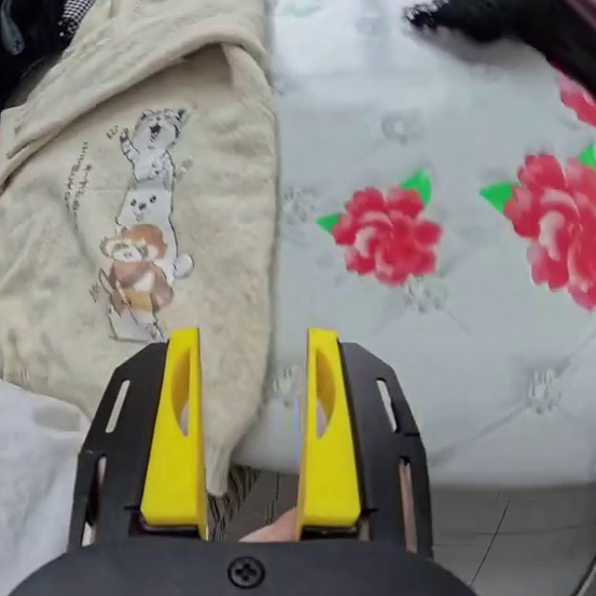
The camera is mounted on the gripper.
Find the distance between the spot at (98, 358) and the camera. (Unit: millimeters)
280 millimeters
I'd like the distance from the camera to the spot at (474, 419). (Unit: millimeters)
209 millimeters
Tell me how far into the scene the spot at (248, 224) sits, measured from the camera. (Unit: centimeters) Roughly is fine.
26 centimeters
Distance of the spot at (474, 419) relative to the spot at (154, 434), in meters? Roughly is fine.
0.24 meters
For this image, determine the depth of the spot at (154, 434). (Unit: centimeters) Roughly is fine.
7 centimeters
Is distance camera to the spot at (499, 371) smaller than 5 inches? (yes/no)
no
